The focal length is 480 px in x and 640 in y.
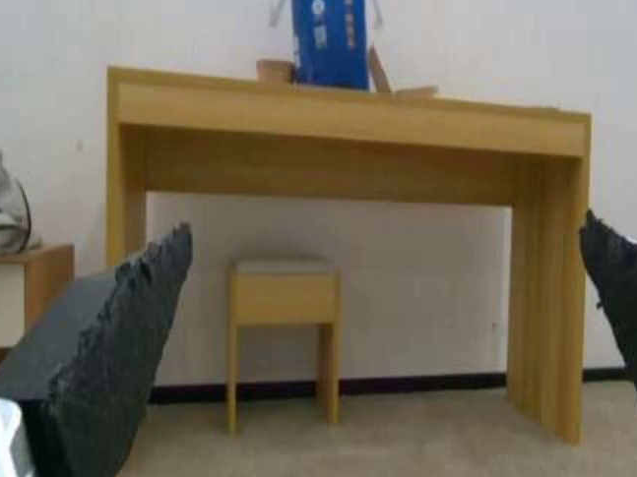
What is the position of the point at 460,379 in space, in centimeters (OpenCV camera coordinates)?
(57.2, 42.4, 188.9)

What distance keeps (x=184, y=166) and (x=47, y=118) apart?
486 millimetres

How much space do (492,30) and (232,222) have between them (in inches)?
45.83

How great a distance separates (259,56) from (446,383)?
1.185 m

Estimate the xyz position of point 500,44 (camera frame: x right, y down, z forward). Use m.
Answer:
(0.733, -0.586, 1.876)

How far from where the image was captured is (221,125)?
1331 mm

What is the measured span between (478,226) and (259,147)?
90.6 cm

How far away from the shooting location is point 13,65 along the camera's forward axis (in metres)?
1.652

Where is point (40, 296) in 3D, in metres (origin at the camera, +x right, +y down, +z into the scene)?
(-0.687, 0.108, 1.233)

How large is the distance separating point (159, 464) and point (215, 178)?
2.289 feet

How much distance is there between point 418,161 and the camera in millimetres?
1706

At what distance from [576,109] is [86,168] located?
1.900 m

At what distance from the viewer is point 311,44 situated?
4.626 ft

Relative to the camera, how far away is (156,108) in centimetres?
130.5

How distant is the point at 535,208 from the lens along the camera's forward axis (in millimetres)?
1656

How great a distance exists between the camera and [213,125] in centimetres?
132.9

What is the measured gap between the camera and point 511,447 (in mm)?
1440

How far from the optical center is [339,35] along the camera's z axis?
140.4 cm

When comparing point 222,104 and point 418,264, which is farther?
point 418,264

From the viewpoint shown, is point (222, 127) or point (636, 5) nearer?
point (222, 127)
